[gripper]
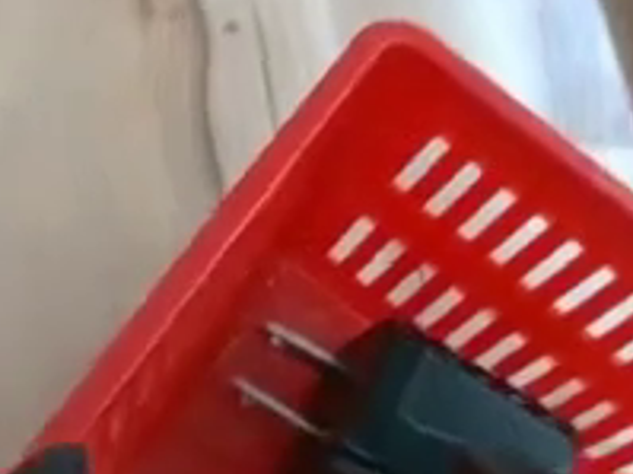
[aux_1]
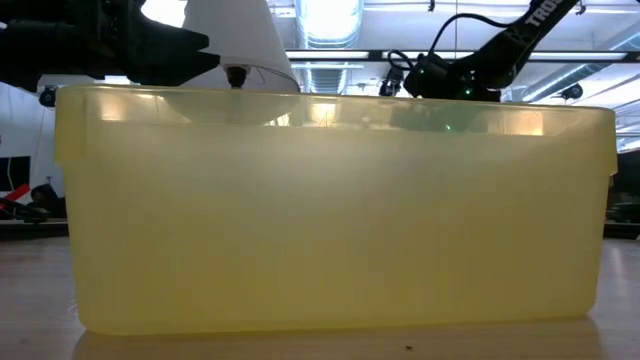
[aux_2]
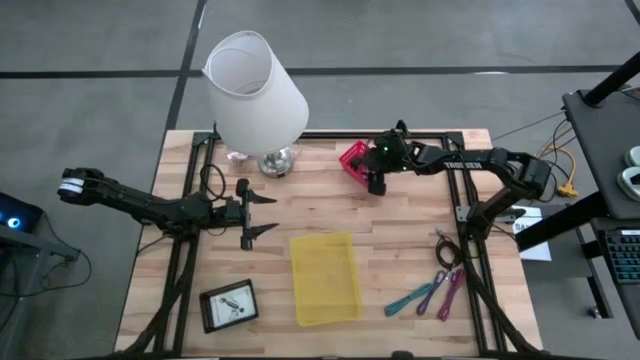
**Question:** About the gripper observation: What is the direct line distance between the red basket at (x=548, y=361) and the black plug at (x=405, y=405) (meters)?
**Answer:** 0.030

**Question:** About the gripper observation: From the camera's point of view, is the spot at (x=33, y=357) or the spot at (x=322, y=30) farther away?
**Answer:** spot at (x=322, y=30)

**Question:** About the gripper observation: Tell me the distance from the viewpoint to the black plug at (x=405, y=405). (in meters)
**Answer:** 0.186

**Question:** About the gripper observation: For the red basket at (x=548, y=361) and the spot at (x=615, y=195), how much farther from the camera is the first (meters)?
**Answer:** 0.026

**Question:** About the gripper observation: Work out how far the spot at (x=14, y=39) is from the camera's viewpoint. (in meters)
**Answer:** 0.211

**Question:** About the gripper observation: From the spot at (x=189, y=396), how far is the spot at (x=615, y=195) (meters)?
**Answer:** 0.082

